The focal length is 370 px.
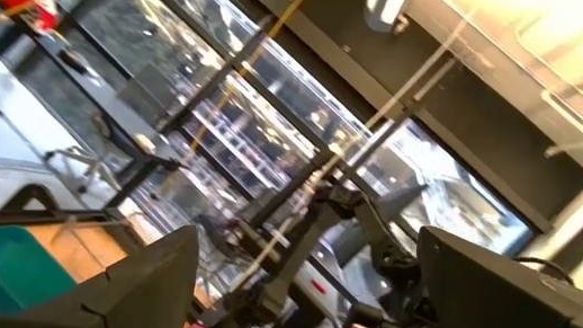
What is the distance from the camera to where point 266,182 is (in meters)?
3.269

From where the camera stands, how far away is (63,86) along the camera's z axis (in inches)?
137.80

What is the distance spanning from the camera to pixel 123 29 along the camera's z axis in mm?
3587

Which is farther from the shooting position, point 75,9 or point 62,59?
point 75,9

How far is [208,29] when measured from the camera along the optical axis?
11.343ft

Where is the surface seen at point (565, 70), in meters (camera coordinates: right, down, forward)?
(1.844, -0.628, 2.568)

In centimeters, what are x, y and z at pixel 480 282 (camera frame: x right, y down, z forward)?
(4.1, 2.6, 8.0)

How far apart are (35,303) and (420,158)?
3.065 m

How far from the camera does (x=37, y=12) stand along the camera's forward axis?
2608 millimetres

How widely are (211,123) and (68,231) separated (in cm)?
294.0

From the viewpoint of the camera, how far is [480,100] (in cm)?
310.5

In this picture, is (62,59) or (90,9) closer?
(62,59)

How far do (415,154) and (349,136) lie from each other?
0.579 m

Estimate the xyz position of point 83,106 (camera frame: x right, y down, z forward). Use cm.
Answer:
(-202.6, -56.0, 344.7)

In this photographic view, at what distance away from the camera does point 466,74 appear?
315.7cm

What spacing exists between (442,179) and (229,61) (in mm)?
2162

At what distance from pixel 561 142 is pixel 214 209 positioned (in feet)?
9.474

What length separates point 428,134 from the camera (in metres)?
3.170

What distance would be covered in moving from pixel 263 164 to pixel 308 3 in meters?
1.509

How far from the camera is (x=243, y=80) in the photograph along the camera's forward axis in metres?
3.373
